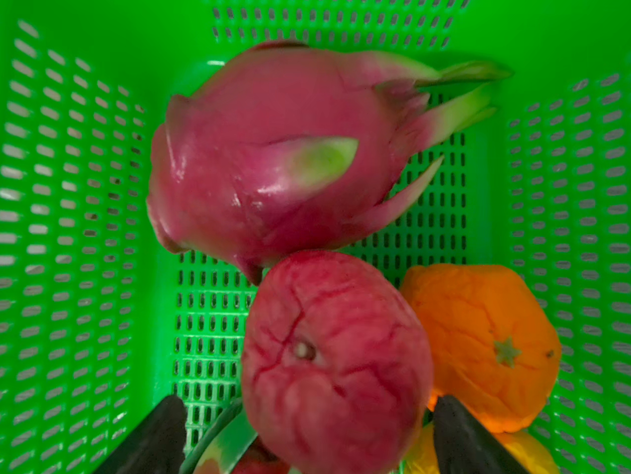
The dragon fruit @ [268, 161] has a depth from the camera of 11.0 cm.
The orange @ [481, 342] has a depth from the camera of 13.2 cm.
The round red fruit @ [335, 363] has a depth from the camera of 8.6 cm.
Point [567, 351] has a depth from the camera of 15.7 cm.
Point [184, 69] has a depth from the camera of 19.2 cm.
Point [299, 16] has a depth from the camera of 17.1 cm.
